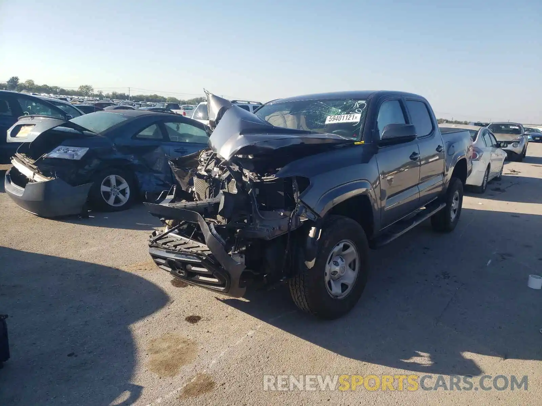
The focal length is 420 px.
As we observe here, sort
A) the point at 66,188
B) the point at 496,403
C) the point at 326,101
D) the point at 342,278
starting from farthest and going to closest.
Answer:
the point at 66,188 > the point at 326,101 > the point at 342,278 > the point at 496,403

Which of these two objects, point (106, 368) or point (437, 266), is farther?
point (437, 266)

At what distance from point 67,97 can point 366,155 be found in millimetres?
38631

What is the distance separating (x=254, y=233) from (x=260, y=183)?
1.48 ft

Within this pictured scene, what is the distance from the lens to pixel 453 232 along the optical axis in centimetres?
671

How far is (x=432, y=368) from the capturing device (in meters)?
3.12

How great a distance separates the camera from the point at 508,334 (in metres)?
3.63

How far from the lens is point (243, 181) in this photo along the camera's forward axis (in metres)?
3.29

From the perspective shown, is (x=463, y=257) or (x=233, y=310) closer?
(x=233, y=310)

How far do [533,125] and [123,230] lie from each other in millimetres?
80487

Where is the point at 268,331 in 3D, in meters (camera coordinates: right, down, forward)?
(-0.02, 1.11, 3.58)

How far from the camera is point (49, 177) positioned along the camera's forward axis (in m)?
6.02

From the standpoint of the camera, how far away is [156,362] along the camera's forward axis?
10.2ft

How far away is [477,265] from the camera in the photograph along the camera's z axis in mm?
5281

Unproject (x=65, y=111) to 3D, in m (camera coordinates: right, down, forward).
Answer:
(-5.76, -2.58, 11.63)

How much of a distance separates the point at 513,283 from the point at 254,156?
3.43 m

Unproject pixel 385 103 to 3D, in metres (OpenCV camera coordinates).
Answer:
(1.30, -1.13, 4.72)

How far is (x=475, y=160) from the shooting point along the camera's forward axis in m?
9.69

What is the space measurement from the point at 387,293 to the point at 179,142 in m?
4.95

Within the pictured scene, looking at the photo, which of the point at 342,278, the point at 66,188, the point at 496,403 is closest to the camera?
the point at 496,403

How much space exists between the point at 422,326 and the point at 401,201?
1.51 m

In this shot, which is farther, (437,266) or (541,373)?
(437,266)

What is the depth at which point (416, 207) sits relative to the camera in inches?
206
